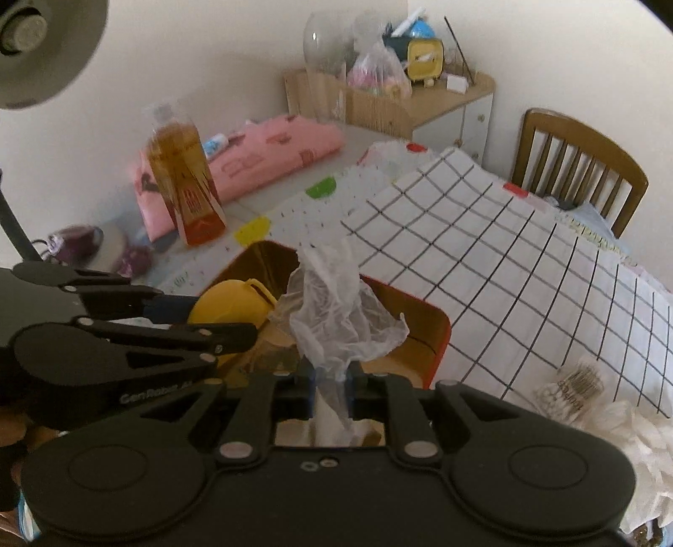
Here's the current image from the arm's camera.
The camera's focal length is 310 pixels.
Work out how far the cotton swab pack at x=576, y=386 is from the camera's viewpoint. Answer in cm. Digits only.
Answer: 19.5
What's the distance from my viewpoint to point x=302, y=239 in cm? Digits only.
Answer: 36.6
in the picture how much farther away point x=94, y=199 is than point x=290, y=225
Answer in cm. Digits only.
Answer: 8.1
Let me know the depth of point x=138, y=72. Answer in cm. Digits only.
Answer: 39.3
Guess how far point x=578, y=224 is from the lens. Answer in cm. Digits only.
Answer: 35.6
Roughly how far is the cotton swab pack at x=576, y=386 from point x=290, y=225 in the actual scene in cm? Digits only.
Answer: 35.9
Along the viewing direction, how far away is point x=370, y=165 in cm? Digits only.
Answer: 45.7
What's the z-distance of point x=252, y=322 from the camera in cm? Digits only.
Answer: 19.2
